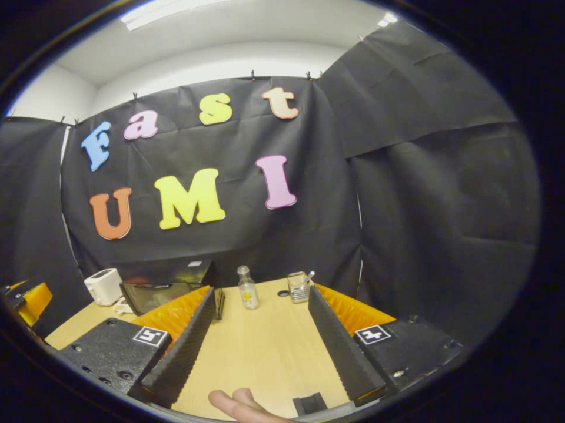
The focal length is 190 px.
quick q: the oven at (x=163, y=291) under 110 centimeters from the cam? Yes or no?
yes

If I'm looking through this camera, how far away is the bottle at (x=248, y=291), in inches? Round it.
The camera is 24 inches from the bottle at (x=248, y=291).

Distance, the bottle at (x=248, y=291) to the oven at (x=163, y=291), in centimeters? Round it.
Somewhere around 31 centimeters.

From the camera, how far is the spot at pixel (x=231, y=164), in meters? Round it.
The spot at pixel (x=231, y=164) sits about 0.94 meters away.

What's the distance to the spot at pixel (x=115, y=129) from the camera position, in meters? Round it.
It's 0.70 meters away.

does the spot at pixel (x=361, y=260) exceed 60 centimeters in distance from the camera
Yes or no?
yes

